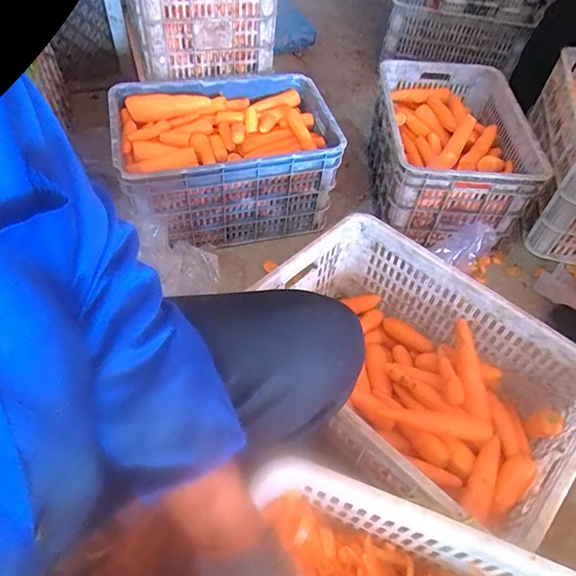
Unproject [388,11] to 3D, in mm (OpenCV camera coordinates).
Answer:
(433, -1193, 1878)

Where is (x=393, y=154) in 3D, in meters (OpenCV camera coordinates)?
(0.264, -0.335, 1.087)

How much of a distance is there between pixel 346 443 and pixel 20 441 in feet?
1.779

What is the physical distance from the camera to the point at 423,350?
2.948ft

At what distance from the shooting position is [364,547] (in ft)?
1.982

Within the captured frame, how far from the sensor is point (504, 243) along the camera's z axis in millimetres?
1212

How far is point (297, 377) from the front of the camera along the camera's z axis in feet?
1.405

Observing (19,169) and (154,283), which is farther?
(154,283)

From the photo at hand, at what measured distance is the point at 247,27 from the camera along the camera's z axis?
3.690 feet

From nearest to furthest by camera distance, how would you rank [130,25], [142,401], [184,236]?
[142,401] → [184,236] → [130,25]

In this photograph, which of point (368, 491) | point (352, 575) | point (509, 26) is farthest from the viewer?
point (509, 26)

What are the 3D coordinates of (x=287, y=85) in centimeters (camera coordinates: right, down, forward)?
(-0.1, -57.1, 122.7)

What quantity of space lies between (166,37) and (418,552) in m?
1.190

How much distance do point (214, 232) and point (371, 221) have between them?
441 millimetres

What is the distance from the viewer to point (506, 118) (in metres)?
1.246

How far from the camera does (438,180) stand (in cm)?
102.0

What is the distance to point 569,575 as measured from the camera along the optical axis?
475 mm

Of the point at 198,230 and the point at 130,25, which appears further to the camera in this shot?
the point at 130,25

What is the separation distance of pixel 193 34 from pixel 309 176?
1.504ft

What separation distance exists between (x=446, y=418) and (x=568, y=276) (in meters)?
0.683

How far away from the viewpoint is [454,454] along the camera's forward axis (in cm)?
71.8

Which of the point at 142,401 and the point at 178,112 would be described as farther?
the point at 178,112

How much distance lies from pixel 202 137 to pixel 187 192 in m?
0.174
